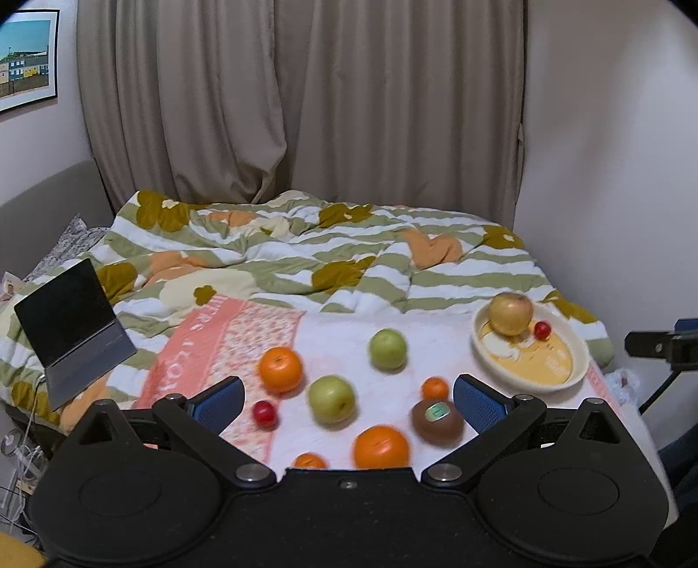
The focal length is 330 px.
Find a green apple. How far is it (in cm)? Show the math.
Location: (330, 395)
Edges: (310, 406), (354, 391)
Size in pixels = √((354 - 310)² + (406 - 391)²) = 46 px
Actual size ≈ 5.1 cm
Depth = focal length · actual size / size in pixels = 330 · 5.1 / 46 = 36.6 cm
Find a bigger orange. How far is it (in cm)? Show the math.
Location: (279, 365)
Edges: (273, 348), (287, 390)
Size in pixels = √((287 - 273)² + (390 - 348)²) = 44 px
Actual size ≈ 5.5 cm
Depth = focal length · actual size / size in pixels = 330 · 5.5 / 44 = 41.2 cm
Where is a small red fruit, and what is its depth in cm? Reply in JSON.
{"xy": [262, 411], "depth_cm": 34.6}
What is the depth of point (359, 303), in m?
0.786
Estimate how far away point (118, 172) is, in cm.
127.5
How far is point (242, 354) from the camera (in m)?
0.447
